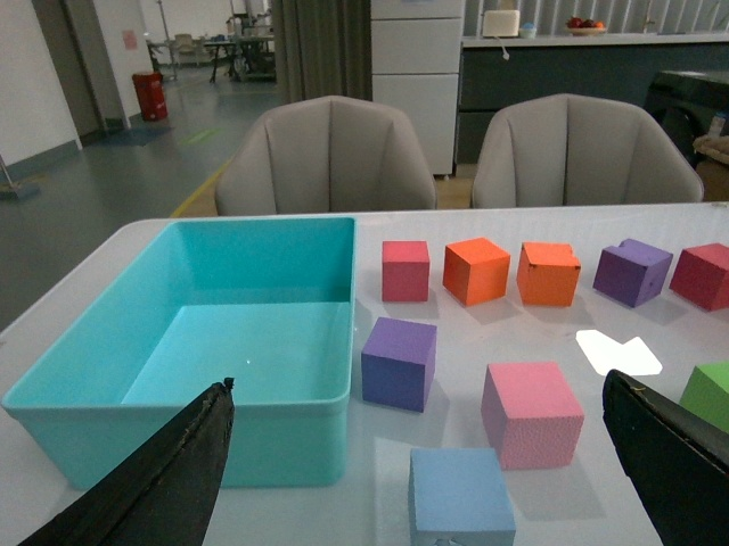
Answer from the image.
Should you shift left or right to be lined up with the blue block @ (459, 503)?
right
How far should the end effector advance along its axis to be level with the blue block @ (459, 503) (inches)?
3.8
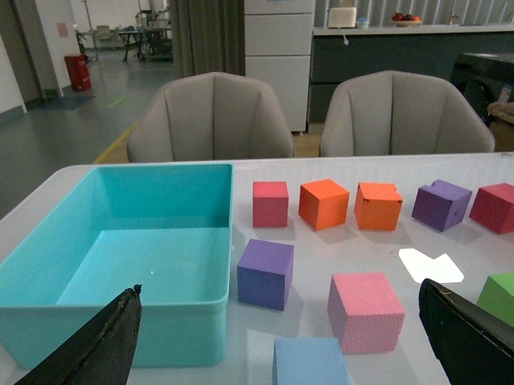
Should you shift left or right to be lined up with the blue block @ (311, 376)?
right
How far should the end effector advance along its axis to be level with the blue block @ (311, 376) (inches)?
3.9
